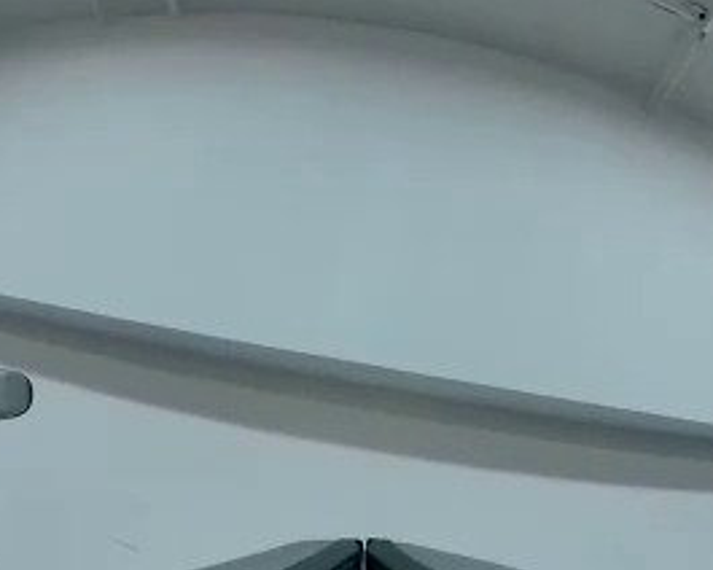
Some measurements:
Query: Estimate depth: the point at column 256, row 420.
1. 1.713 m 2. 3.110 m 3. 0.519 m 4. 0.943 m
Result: 4.
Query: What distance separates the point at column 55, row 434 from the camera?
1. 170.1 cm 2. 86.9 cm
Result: 2.
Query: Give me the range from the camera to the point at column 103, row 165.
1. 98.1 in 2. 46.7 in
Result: 2.
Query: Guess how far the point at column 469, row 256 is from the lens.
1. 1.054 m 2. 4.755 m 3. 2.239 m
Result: 1.
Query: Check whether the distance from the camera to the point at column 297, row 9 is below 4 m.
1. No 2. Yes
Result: 2.
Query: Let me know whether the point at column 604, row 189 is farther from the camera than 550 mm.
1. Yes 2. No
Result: 1.
